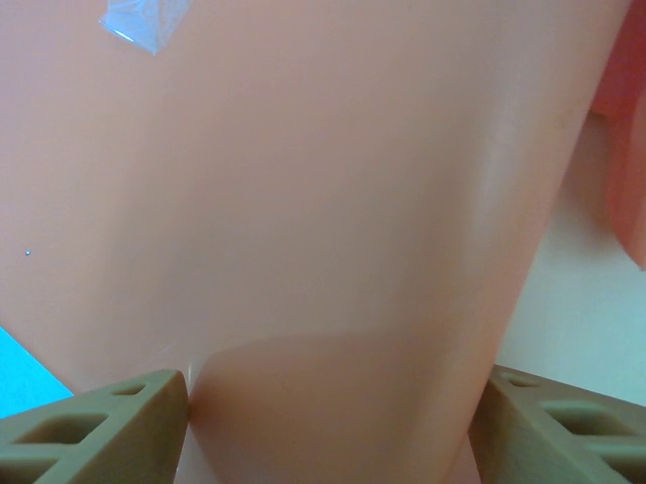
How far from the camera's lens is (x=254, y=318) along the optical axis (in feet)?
0.316

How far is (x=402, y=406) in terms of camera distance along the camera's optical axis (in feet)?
0.268

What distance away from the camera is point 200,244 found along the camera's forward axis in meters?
0.105

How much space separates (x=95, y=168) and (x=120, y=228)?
2.1 centimetres

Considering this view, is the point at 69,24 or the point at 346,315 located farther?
the point at 69,24

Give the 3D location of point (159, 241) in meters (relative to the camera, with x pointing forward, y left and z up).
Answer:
(0.110, 0.045, -0.001)

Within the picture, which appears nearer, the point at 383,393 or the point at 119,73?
the point at 383,393

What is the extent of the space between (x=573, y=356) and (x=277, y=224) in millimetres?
98

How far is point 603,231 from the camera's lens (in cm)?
11.4

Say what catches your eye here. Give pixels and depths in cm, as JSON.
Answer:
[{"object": "wrapped parcel", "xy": [333, 252], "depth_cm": 9.0}]

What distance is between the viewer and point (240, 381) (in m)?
0.096

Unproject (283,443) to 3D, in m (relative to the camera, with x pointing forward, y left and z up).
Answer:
(0.090, 0.008, -0.047)

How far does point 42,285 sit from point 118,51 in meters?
0.077

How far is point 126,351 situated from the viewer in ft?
0.369

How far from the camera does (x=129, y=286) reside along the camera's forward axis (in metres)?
0.113

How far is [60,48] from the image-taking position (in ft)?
0.401

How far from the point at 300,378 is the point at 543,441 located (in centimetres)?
4.9
